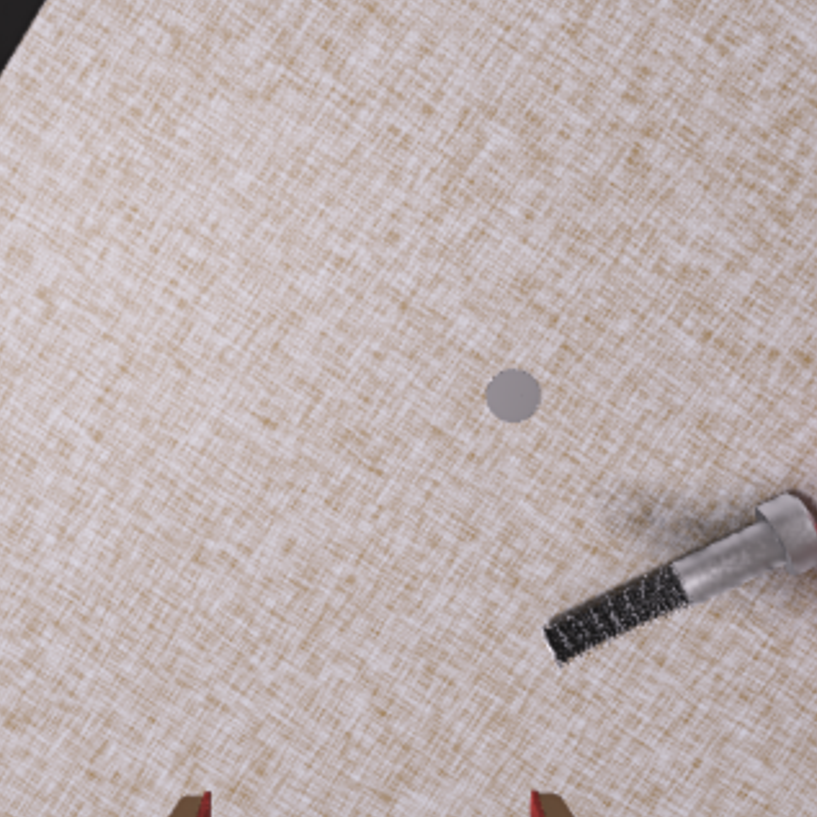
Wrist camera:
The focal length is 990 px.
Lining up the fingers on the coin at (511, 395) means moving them 5.9 centimeters right and 1.9 centimeters up.
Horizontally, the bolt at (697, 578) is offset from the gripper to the right.
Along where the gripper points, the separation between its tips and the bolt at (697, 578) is 23.7 centimeters.
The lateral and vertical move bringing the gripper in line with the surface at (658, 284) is 12.2 centimeters right and 6.7 centimeters up.
